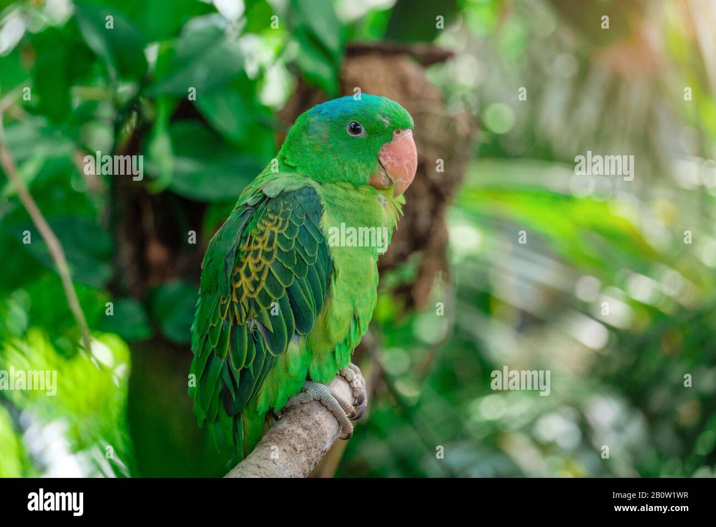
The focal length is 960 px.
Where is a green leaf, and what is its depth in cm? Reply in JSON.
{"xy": [205, 164], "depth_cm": 81.0}
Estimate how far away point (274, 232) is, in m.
0.57
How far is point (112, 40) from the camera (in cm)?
77.5
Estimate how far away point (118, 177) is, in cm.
83.8
